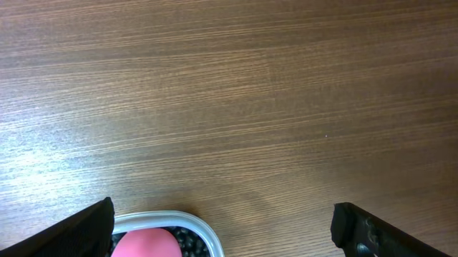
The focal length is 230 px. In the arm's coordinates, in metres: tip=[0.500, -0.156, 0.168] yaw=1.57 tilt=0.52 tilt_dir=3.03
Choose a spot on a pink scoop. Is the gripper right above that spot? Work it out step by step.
Pink scoop: at (150, 242)
Where the gripper would land: (218, 170)
Gap right in the picture ~ -0.060 m
Gap up in the picture ~ -0.056 m
Picture right, in the arm's axes = (cos(yaw), sin(yaw)) = (cos(1.57), sin(1.57)) = (0.001, 1.000)
Picture up, in the arm's axes = (-sin(yaw), cos(yaw)) = (-1.000, 0.001)
Move = gap right * picture right + gap up * picture up = -0.060 * (0.001, 1.000) + (-0.056) * (-1.000, 0.001) = (0.056, -0.060) m
Target = tip + move = (0.500, -0.156) + (0.056, -0.060) = (0.556, -0.216) m
Distance to move = sqrt(0.056**2 + (-0.060)**2) = 0.082 m
Lined up (within 0.02 m)? 0.082 >= 0.02, so no
